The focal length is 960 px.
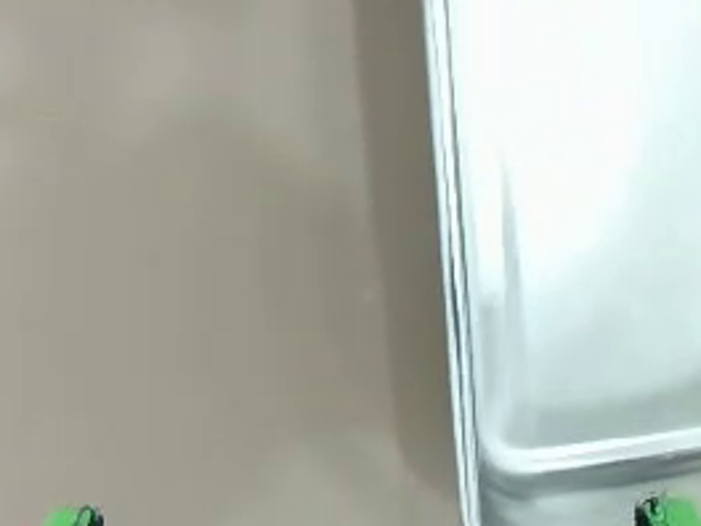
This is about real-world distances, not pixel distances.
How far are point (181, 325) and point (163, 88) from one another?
0.06 m

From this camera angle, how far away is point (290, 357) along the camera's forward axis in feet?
0.84

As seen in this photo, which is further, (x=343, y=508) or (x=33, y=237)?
(x=343, y=508)

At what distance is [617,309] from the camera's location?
25.9cm

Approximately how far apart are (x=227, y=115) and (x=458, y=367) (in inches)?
3.35

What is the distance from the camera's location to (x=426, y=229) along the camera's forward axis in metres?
0.25

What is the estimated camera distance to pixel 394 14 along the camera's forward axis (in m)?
0.24

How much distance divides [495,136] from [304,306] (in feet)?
0.22

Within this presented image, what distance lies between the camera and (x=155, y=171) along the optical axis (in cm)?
24.1

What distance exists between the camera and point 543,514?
255 mm

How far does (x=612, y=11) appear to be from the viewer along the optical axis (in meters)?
0.24

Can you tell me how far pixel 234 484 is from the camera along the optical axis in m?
0.26

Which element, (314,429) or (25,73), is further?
(314,429)

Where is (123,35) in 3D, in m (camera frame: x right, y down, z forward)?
(-0.057, -0.057, 0.232)

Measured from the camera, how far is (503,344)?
25.8 cm

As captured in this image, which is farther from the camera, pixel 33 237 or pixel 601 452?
pixel 601 452

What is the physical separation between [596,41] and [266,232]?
99mm

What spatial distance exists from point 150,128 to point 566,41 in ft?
0.36

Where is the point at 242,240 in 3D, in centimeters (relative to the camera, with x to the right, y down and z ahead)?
(-2.8, -0.6, 24.7)

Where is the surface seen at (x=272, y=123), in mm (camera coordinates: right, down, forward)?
(-20, -35, 240)

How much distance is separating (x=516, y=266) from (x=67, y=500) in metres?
0.14
